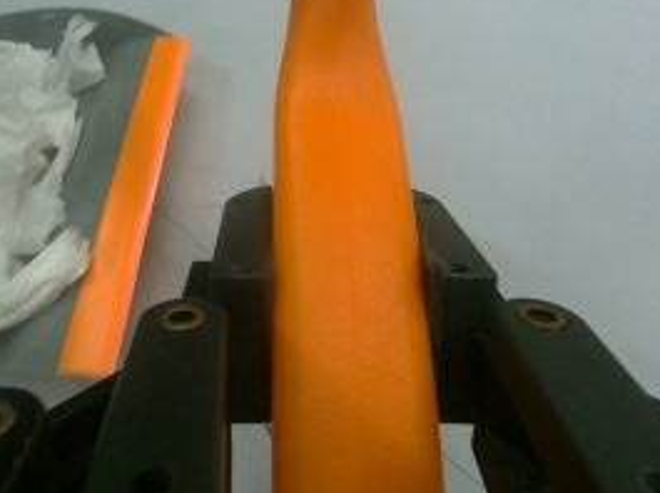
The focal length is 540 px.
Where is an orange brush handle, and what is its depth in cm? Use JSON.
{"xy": [357, 422], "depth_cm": 7.2}
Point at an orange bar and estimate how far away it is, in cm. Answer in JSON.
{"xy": [95, 327], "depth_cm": 17.5}
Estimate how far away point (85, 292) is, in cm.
18.5
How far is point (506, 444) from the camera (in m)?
0.068
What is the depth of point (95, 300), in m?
0.181
